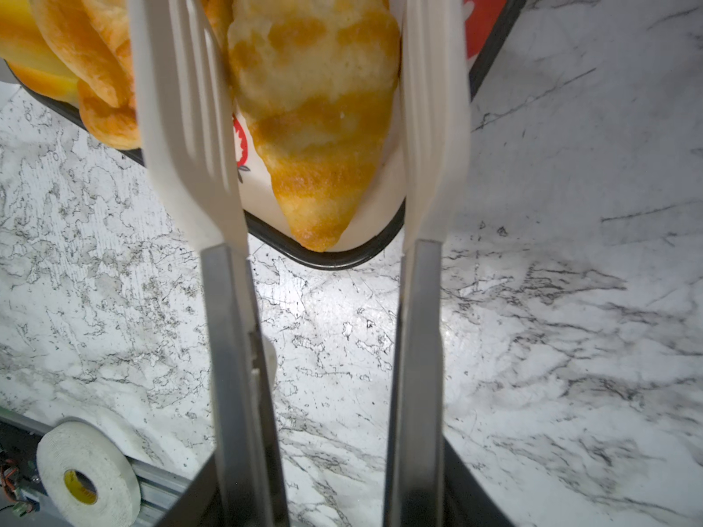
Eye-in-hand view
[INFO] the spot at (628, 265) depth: 13.5 cm
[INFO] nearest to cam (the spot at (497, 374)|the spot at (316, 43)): the spot at (316, 43)
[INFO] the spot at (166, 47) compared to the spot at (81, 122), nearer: the spot at (166, 47)
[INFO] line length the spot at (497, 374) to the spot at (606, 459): 6.7 cm
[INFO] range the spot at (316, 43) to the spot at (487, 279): 12.3 cm
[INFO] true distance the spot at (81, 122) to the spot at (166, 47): 15.7 cm
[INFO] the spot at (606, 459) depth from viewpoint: 16.3 cm
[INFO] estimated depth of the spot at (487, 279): 15.1 cm
